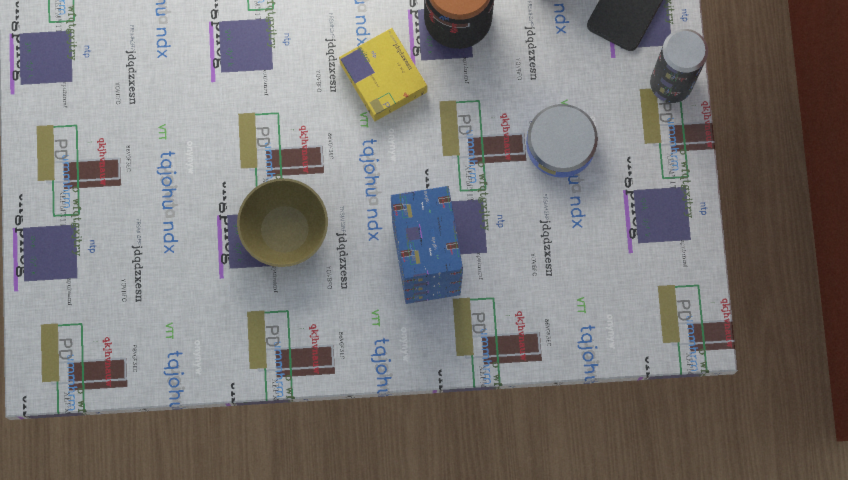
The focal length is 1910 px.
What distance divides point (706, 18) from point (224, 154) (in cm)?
119.3

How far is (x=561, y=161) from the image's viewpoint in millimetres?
2288

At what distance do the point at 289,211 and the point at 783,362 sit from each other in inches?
44.18

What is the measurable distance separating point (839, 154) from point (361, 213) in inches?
37.72

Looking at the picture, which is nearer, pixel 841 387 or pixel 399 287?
pixel 399 287

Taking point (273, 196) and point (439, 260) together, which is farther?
point (273, 196)

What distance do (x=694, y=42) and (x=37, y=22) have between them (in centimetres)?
80.7

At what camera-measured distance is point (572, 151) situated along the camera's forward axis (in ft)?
7.515

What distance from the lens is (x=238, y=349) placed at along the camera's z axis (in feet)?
7.460

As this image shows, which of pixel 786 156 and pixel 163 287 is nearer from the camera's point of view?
pixel 163 287

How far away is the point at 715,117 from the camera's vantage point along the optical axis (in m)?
3.198

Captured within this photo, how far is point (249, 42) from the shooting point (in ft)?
7.731

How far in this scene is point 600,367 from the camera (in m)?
2.270

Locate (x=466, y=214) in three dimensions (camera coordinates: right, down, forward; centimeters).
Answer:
(5.1, -3.1, 231.0)

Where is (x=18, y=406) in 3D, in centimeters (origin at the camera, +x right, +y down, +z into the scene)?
(-48.0, 19.7, 225.9)

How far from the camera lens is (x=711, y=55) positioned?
322.1cm

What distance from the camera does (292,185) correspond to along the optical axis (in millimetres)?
2284
